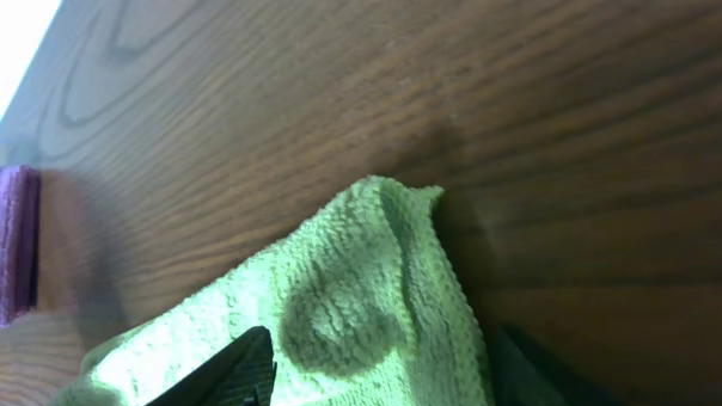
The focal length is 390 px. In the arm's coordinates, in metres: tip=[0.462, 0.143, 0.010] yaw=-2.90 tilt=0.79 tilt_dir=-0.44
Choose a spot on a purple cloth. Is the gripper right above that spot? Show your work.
Purple cloth: pixel (19, 178)
Spot straight below the gripper: (383, 353)
Offset right in the picture ≈ -0.412 m
Offset up in the picture ≈ 0.074 m
Picture right, in the arm's axes = (cos(yaw), sin(yaw)) = (cos(-2.90), sin(-2.90)) = (-0.971, -0.239)
Picture up, in the arm's axes = (-sin(yaw), cos(yaw)) = (0.239, -0.971)
Move = offset right × picture right + offset up × picture up = -0.412 × (-0.971, -0.239) + 0.074 × (0.239, -0.971) = (0.418, 0.027) m
New position = tip + move = (0.462, 0.143) + (0.418, 0.027) = (0.880, 0.170) m
Distance to move = √(0.418² + 0.027²) = 0.419 m
Lined up (within 0.02 m)? 0.419 ≥ 0.02, so no
